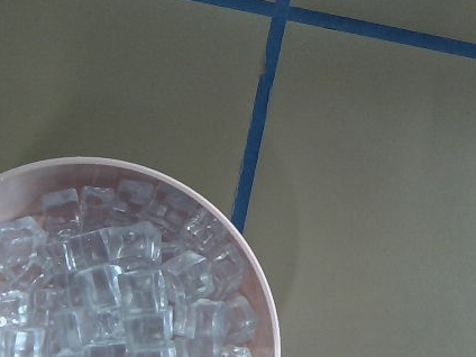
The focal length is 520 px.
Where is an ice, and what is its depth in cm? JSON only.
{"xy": [62, 214], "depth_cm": 31.1}
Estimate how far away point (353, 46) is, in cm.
36.2
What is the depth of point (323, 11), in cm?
36.1
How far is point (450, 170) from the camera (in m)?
0.37
